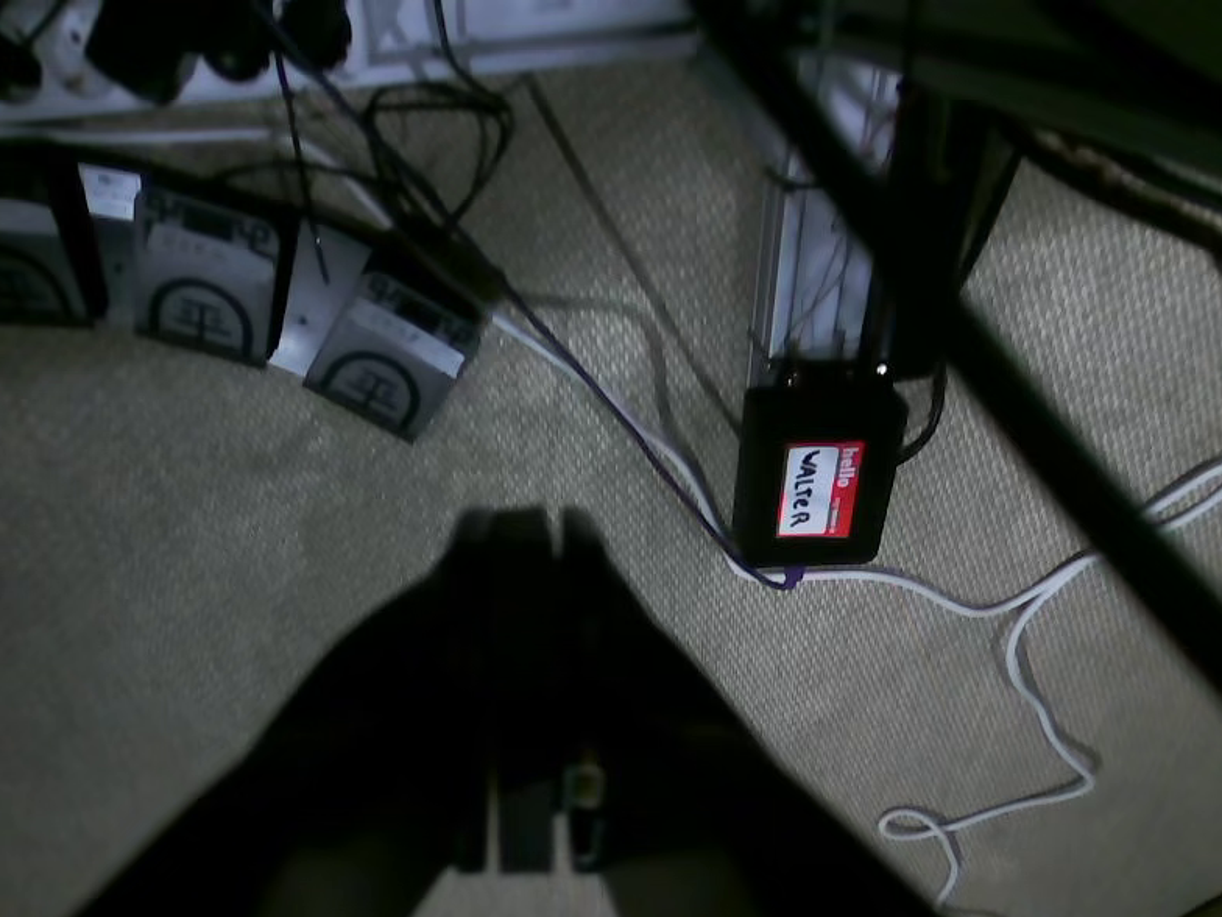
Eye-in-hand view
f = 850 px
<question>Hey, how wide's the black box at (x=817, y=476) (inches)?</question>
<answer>About 4.2 inches across.</answer>
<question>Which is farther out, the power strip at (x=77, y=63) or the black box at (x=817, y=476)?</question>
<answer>The black box lies farther out.</answer>
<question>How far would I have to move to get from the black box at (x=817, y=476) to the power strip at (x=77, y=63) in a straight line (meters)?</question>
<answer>I get 0.505 meters.</answer>
